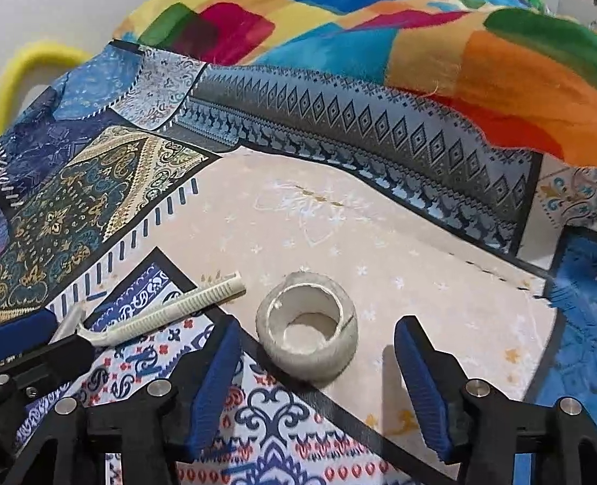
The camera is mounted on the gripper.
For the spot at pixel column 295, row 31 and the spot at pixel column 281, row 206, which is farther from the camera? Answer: spot at pixel column 295, row 31
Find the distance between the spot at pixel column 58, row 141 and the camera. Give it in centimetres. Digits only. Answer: 31.0
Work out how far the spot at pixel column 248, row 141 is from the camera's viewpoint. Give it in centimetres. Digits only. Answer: 32.3
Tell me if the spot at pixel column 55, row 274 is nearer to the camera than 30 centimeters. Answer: Yes.
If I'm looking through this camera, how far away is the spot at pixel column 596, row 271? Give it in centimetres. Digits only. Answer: 14.9
